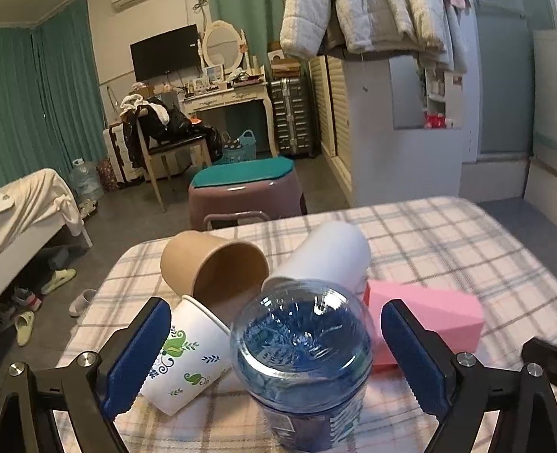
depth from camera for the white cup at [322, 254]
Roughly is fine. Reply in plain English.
The distance between the camera and the white cup at [322, 254] comes out to 233 mm.
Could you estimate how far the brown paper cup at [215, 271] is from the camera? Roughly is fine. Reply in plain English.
The camera is separated from the brown paper cup at [215, 271] by 322 mm.
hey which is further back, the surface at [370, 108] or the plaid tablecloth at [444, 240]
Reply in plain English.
For the surface at [370, 108] versus the plaid tablecloth at [444, 240], the deeper object is the surface at [370, 108].
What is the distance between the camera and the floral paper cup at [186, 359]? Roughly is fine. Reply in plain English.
Measured from the camera, the floral paper cup at [186, 359] is 171 mm away.
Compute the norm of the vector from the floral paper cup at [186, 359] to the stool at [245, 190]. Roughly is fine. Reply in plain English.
The stool at [245, 190] lies at a distance from the floral paper cup at [186, 359] of about 586 mm.
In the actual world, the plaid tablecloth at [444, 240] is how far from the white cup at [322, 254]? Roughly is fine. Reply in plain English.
The distance of the plaid tablecloth at [444, 240] from the white cup at [322, 254] is about 198 mm.
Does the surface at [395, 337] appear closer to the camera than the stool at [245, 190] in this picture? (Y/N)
Y
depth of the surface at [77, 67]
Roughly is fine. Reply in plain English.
The z-distance from the camera to the surface at [77, 67] is 2235 mm.
